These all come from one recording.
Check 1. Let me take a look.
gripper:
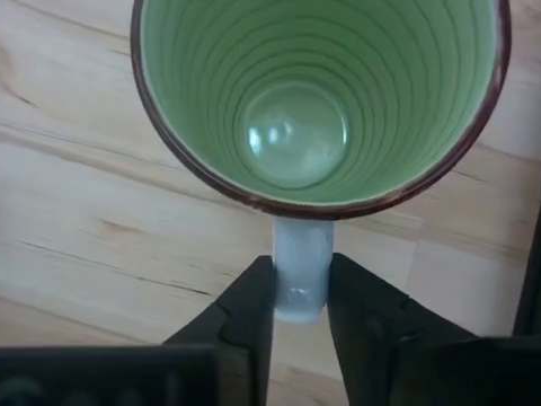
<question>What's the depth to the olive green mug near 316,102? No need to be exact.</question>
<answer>15 cm</answer>
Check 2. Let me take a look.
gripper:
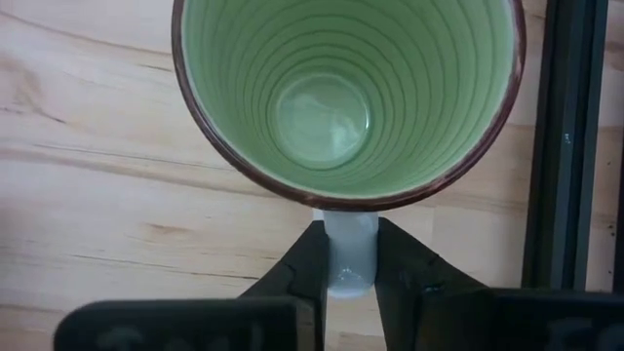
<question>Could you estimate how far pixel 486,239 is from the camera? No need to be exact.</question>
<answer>18 cm</answer>
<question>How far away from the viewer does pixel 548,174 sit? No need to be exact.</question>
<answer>17 cm</answer>
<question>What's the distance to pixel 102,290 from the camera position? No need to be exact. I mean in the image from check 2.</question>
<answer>17 cm</answer>
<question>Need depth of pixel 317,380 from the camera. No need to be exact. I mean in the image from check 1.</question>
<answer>18 cm</answer>
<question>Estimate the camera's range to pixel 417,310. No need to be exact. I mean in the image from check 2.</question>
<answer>6 cm</answer>
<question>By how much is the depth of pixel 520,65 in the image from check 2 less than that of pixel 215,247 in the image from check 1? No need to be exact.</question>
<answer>10 cm</answer>
